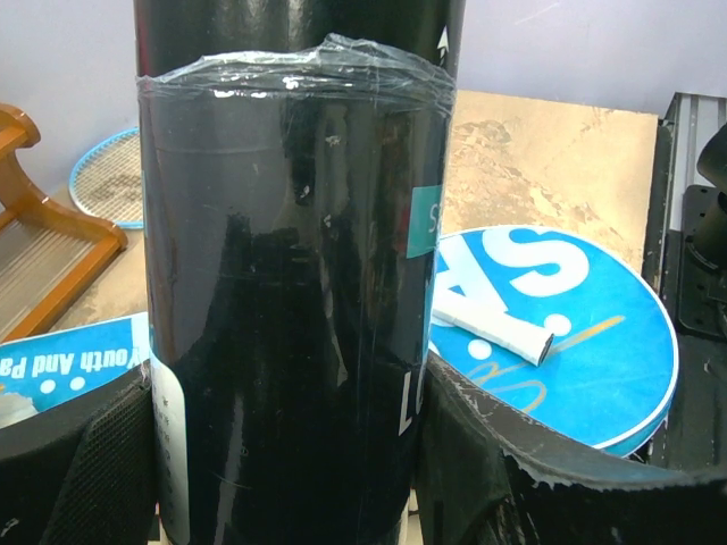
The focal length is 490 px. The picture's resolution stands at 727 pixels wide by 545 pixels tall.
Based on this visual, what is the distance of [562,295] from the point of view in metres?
0.448

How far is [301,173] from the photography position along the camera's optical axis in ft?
0.253

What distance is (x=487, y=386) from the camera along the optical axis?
40.0cm

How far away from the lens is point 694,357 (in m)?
0.413

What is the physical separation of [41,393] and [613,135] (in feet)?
2.249

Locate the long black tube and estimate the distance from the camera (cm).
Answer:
(294,261), 8.1 cm

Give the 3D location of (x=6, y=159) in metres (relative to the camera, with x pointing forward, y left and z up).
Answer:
(0.510, 0.396, 0.125)

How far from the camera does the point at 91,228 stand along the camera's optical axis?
54.1 cm

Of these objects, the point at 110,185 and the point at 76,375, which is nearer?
the point at 76,375

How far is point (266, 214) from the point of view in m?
0.078

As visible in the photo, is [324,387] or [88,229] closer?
[324,387]

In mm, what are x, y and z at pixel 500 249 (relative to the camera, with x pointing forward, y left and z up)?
(491, -133, 23)

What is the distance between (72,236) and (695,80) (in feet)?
2.615

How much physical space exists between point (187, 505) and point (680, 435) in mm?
389

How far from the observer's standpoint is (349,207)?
81mm

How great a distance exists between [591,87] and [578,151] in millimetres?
149

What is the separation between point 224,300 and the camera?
83 millimetres

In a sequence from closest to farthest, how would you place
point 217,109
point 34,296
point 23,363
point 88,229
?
point 217,109, point 23,363, point 34,296, point 88,229
